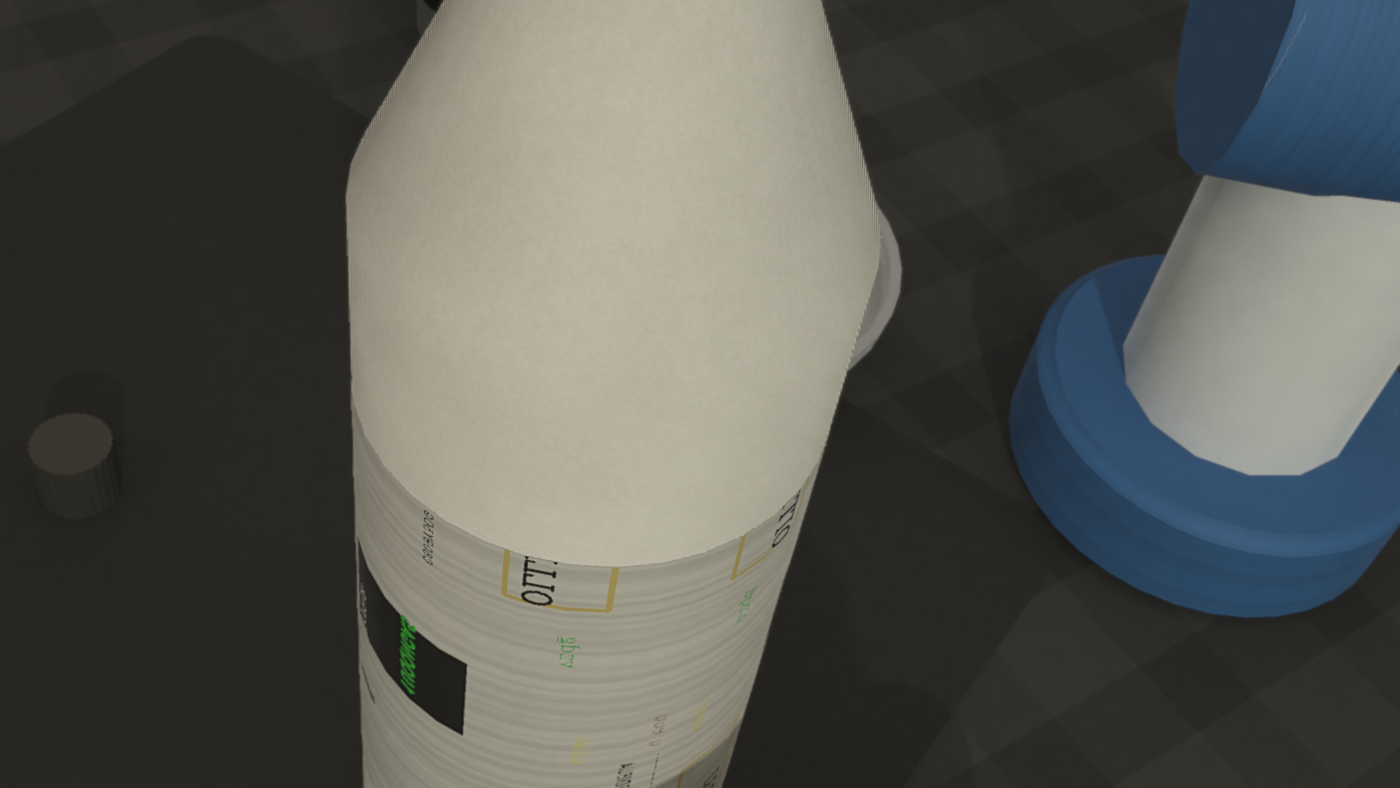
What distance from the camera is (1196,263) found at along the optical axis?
40.4 cm

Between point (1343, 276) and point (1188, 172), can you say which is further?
point (1188, 172)

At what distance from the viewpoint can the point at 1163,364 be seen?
42.4 cm

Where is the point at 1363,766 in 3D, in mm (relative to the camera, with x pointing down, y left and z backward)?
(93, -165, -414)

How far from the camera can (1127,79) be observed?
0.593 meters

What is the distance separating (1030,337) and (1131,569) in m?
0.092

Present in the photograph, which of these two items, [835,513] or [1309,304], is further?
[835,513]

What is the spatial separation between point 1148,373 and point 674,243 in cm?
25.7

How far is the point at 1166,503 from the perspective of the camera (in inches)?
16.39

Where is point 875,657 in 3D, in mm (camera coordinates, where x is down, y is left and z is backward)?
(66, -44, -415)

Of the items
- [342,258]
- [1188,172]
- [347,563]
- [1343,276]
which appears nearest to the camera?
[1343,276]

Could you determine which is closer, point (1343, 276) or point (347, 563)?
point (1343, 276)

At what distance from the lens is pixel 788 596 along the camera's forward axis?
424 mm

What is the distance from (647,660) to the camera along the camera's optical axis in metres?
0.260

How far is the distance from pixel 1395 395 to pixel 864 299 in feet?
0.912

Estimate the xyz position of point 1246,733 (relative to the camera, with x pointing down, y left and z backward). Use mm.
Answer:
(85, -137, -416)

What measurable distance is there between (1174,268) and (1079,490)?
62mm

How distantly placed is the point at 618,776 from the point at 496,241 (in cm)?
11.8

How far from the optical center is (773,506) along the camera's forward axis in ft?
0.809

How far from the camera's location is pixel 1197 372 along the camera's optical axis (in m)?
0.414

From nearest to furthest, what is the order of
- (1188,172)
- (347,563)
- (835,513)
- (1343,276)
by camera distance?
(1343,276)
(347,563)
(835,513)
(1188,172)

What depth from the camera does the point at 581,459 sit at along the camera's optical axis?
22.0cm

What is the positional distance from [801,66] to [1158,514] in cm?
24.6
